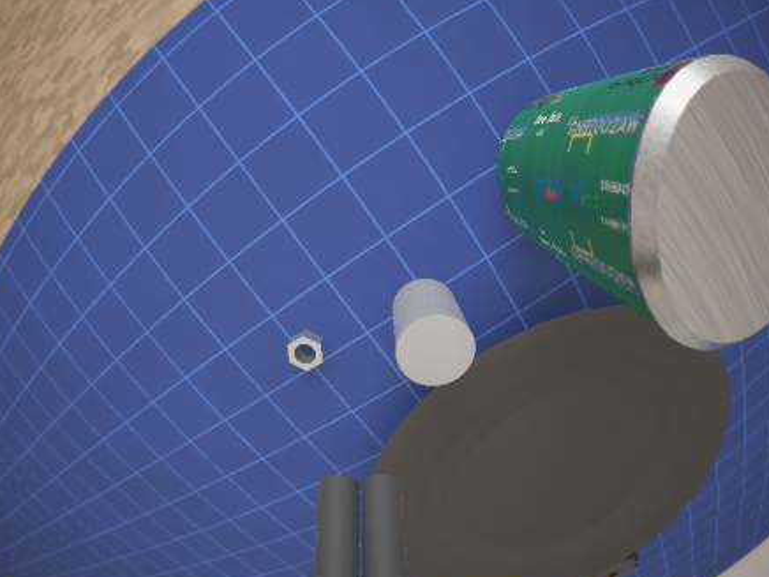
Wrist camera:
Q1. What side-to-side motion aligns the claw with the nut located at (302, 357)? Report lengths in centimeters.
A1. left by 2.9 cm

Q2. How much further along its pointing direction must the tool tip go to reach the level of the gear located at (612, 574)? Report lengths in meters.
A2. about 0.007 m

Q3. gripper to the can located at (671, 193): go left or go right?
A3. right

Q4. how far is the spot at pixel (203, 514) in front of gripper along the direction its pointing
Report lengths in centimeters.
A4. about 5.5 cm

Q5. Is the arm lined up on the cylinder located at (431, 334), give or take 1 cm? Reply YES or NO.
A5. NO

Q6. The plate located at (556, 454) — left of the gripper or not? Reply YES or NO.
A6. NO

